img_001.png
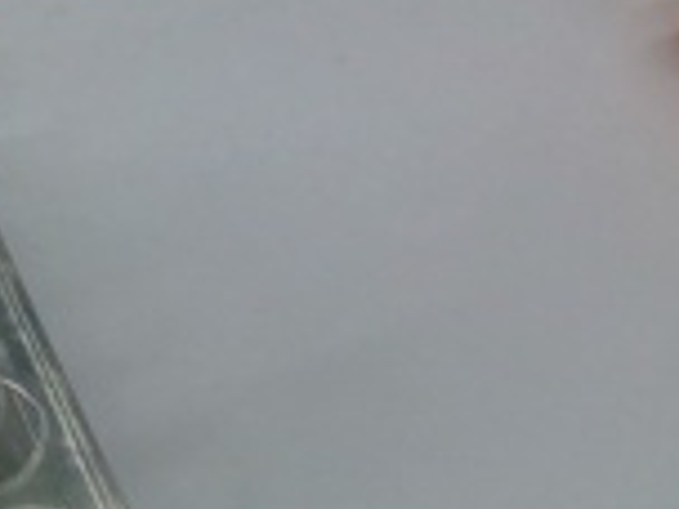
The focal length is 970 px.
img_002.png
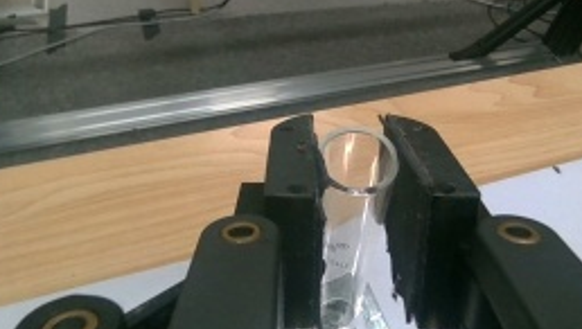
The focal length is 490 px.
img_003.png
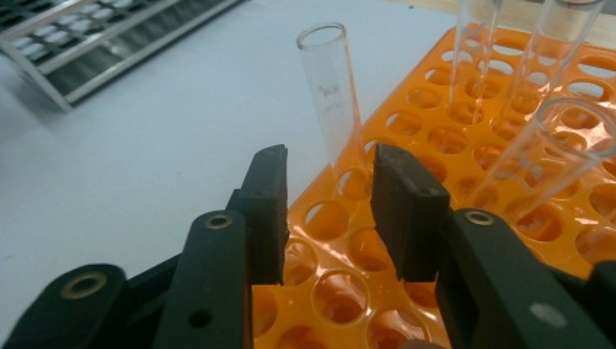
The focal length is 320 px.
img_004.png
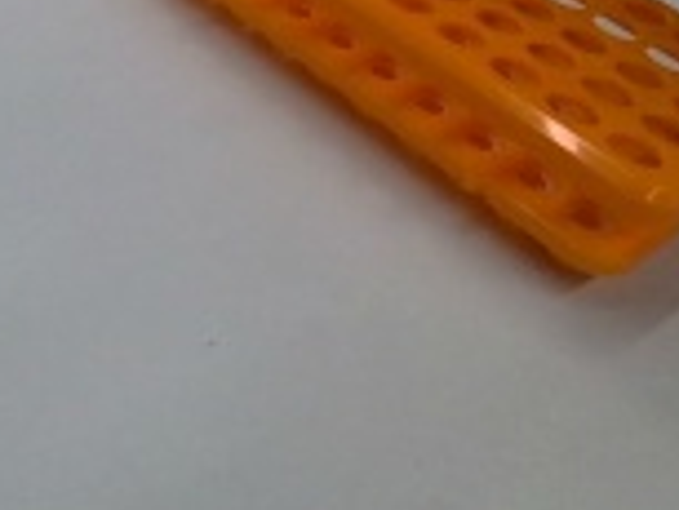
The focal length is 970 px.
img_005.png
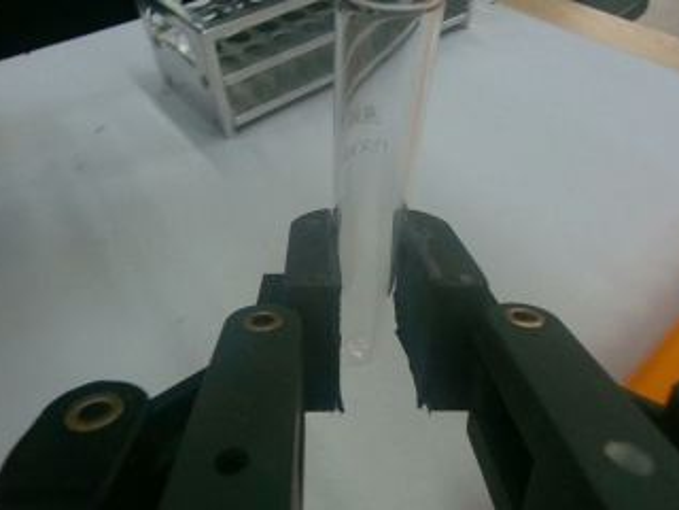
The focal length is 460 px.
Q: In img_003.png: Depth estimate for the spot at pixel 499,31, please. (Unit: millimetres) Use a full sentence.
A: From where the picture was taken, the spot at pixel 499,31 is about 201 millimetres away.
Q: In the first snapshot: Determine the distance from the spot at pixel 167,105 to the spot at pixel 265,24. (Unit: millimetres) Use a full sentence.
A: The segment joining the spot at pixel 167,105 and the spot at pixel 265,24 has a length of 52 millimetres.
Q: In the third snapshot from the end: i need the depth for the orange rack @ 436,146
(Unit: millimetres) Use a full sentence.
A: Measured from the camera, the orange rack @ 436,146 is 152 millimetres away.
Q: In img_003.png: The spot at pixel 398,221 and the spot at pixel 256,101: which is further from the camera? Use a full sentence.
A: Given the spot at pixel 398,221 and the spot at pixel 256,101, the farther one from the lens is the spot at pixel 256,101.
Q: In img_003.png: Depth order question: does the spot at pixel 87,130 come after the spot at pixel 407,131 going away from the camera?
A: yes
